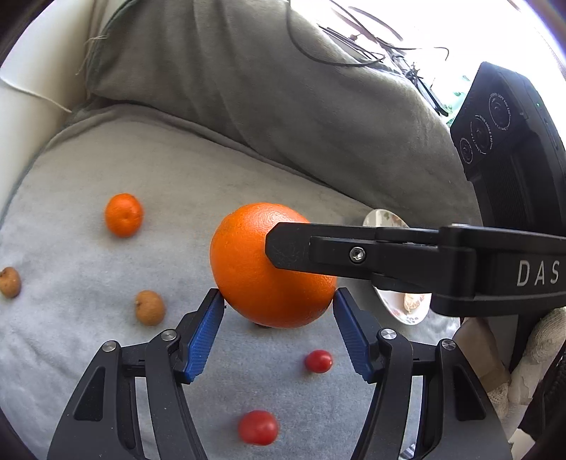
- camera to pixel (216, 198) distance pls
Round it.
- approximately 22 cm
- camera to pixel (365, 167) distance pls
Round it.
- approximately 28 cm
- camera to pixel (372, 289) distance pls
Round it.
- approximately 27 cm
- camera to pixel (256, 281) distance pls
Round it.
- approximately 10 cm
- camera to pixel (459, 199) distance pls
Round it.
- approximately 31 cm
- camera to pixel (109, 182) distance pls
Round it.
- approximately 17 cm
